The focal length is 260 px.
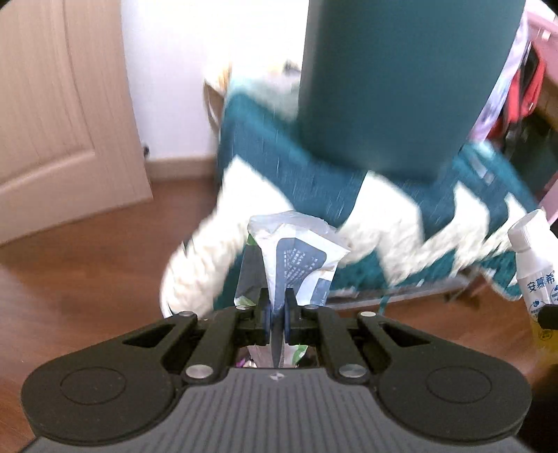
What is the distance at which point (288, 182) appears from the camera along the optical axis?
233mm

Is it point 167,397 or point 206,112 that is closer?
point 167,397

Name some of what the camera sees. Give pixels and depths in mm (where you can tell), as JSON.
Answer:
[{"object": "crumpled white plastic wrapper", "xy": [296, 258], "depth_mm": 154}, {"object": "pale door", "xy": [51, 122]}]

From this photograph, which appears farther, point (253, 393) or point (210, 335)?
point (210, 335)

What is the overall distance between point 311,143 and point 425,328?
0.536 m

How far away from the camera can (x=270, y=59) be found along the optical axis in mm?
508

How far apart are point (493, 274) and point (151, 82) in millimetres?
920

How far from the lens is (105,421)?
35 mm

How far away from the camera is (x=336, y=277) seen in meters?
0.311

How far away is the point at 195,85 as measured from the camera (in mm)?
551

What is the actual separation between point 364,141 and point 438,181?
0.117 meters

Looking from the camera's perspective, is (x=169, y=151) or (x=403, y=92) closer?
(x=403, y=92)

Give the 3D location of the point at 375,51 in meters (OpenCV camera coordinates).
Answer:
(0.078, -0.145, 0.162)

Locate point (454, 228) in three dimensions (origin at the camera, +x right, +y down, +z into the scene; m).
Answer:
(0.211, -0.005, 0.264)

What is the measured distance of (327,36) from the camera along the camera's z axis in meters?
0.176

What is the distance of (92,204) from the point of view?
60.2 cm

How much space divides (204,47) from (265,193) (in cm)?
49.3

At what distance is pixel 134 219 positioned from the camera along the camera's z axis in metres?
0.640
